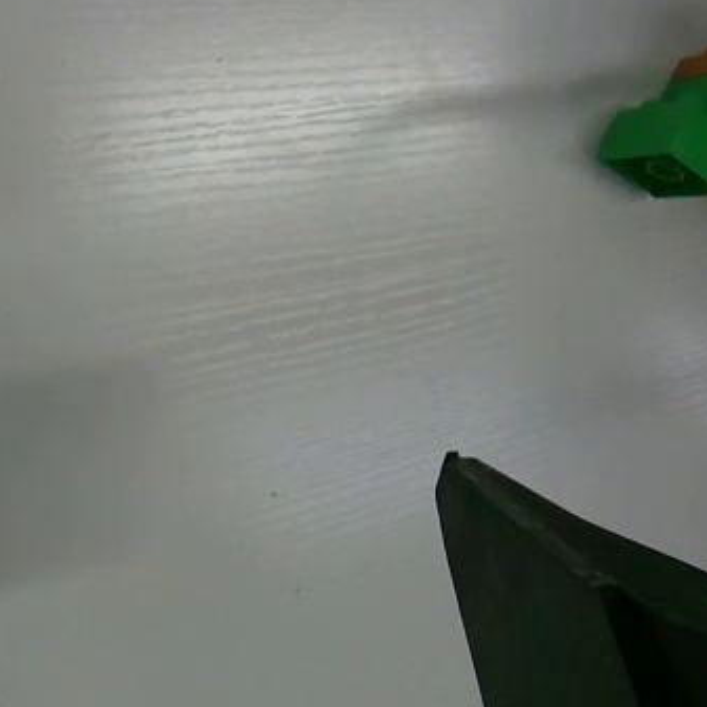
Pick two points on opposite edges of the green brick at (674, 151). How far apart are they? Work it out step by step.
Real size: about 3.8 cm
Edges: (650, 194), (704, 101)
Apparent size = sqrt((704 - 650)^2 + (194 - 101)^2) = 108 px
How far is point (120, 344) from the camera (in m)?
0.253
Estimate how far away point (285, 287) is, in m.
0.265
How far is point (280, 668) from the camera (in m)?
0.297
